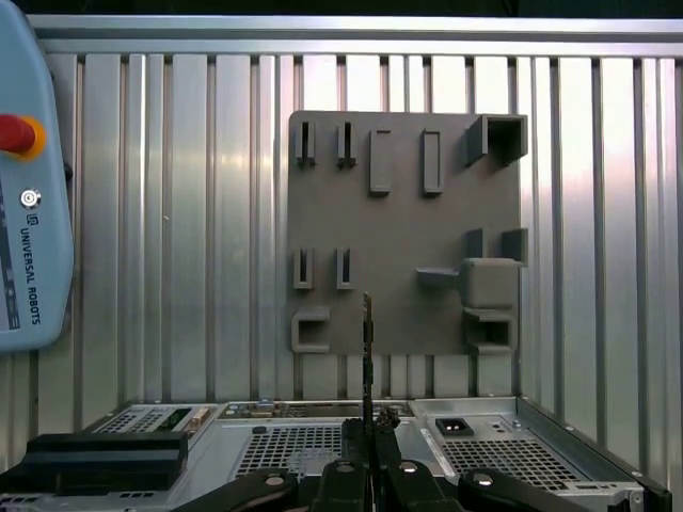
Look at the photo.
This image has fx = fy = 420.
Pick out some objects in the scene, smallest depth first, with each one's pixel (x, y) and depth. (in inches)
- black plastic part: [60, 464]; 9.2 in
- gray plastic part: [482, 283]; 9.4 in
- gray plastic part: [313, 319]; 13.3 in
- black plastic part: [448, 427]; 13.6 in
- gray plastic part: [476, 241]; 13.9 in
- gray plastic part: [514, 243]; 13.9 in
- gray plastic part: [303, 265]; 14.3 in
- gray plastic part: [305, 131]; 14.3 in
- gray plastic part: [346, 138]; 14.3 in
- gray plastic part: [487, 332]; 14.3 in
- gray plastic part: [345, 258]; 14.4 in
- gray plastic part: [432, 169]; 14.5 in
- gray plastic part: [380, 143]; 14.5 in
- gray plastic part: [504, 138]; 14.7 in
- gray plastic tool holder: [419, 213]; 14.9 in

